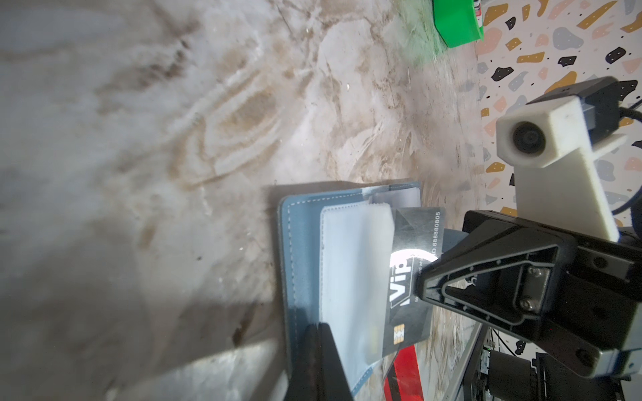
Which is nearer in depth, pixel x=447, y=263 or pixel x=496, y=371?
Answer:
pixel x=447, y=263
how much deeper in the frame is pixel x=520, y=291 than pixel x=310, y=119
(Unit: millimetres) Roughly is fine. Leave out the unit.
Answer:
32
How far away does pixel x=574, y=154 sit from the point where this was shot in millimetres? Roughly is fine. Leave out the unit.
Answer:
123
Which is nearer to the camera, would you say: pixel x=470, y=138 or pixel x=516, y=29?
Answer:
pixel x=470, y=138
How far is pixel x=574, y=154 located from pixel x=310, y=119 in millimetres? Roughly is fine. Leave out the unit.
Answer:
145
Distance of pixel x=520, y=291 relative to pixel x=470, y=138 in millimetres? Roughly is fine. Leave out the unit.
Answer:
378
What is the Euclidean distance between pixel x=496, y=371 and pixel x=447, y=263 in millimetres? Roughly is fine. Leave out the unit.
Answer:
347
